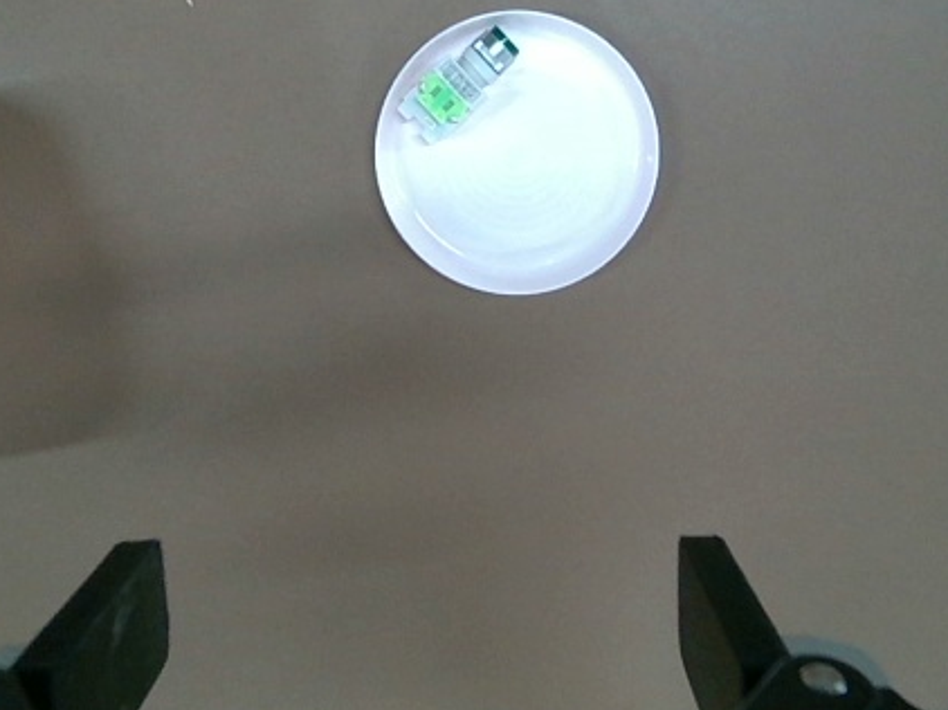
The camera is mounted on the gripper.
[request] Tell me how the hand must move, in its own frame, to be at the plate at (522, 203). Answer in a sentence.
[reply] The plate is 44 millimetres right, 32 millimetres up and 425 millimetres forward.
